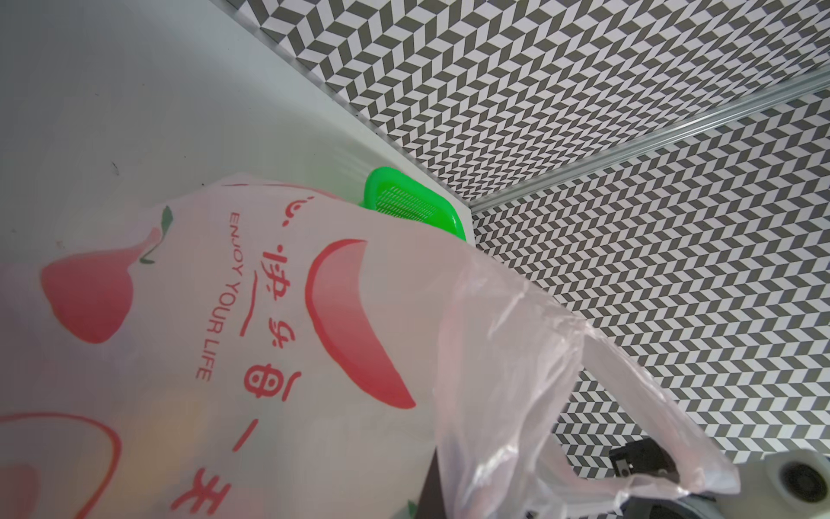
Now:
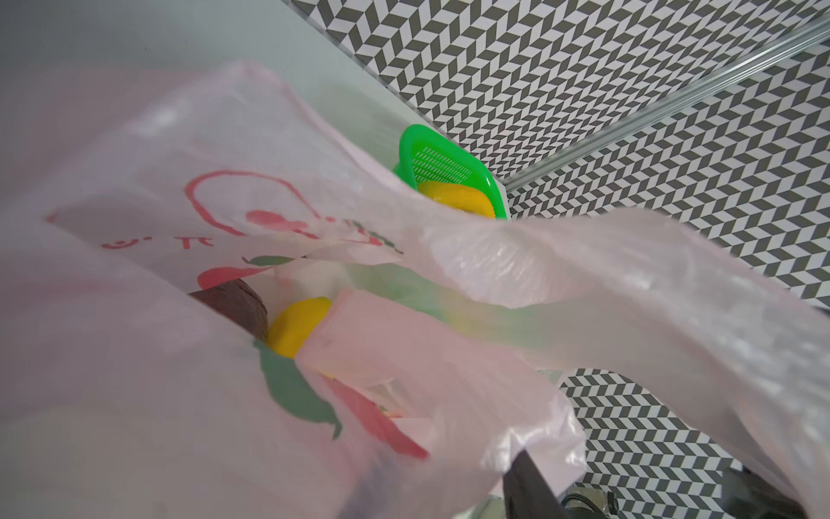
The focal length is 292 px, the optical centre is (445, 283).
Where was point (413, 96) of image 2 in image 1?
[383, 124]
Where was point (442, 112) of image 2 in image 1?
[412, 139]
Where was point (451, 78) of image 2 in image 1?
[422, 111]
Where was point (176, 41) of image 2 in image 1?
[129, 82]
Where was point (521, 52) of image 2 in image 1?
[489, 96]
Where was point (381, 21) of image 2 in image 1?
[353, 56]
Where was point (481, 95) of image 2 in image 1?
[450, 128]
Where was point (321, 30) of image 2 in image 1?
[290, 57]
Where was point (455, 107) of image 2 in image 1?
[425, 136]
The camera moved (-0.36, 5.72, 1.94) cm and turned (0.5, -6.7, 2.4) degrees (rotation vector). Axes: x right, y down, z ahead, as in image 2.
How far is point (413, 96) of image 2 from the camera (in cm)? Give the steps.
Match in image 1: (383, 124)
Lens distortion: small, but non-square pixels can throw off triangulation
Estimated depth: about 57.3 cm
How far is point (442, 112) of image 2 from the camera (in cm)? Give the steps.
Match in image 1: (412, 139)
Lens distortion: small, but non-square pixels can throw off triangulation
Estimated depth: about 62.1 cm
